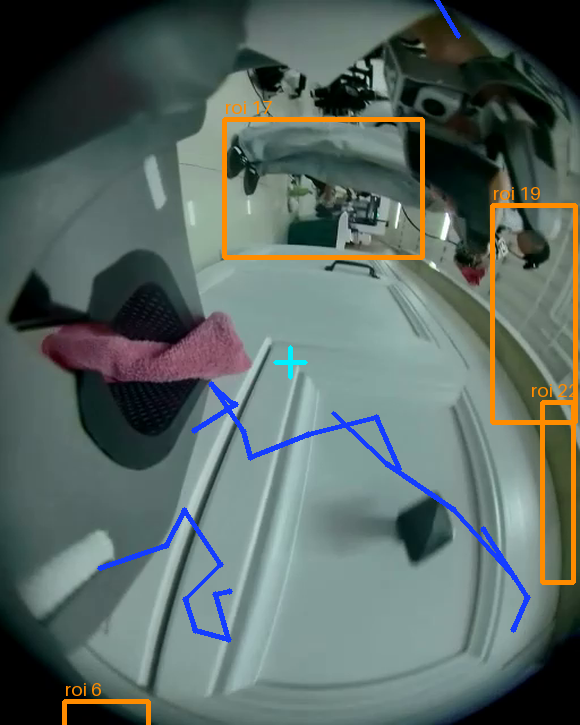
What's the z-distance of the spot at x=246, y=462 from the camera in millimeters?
approximately 89 mm
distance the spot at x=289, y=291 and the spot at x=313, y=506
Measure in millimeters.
approximately 267 mm
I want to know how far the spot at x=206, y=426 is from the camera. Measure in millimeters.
approximately 100 mm
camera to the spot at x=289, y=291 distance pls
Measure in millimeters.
approximately 261 mm
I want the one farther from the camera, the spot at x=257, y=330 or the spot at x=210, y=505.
the spot at x=257, y=330
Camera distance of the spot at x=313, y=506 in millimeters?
approximately 77 mm
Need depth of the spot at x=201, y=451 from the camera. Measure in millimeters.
approximately 89 mm
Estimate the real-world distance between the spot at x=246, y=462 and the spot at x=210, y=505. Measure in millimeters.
approximately 31 mm
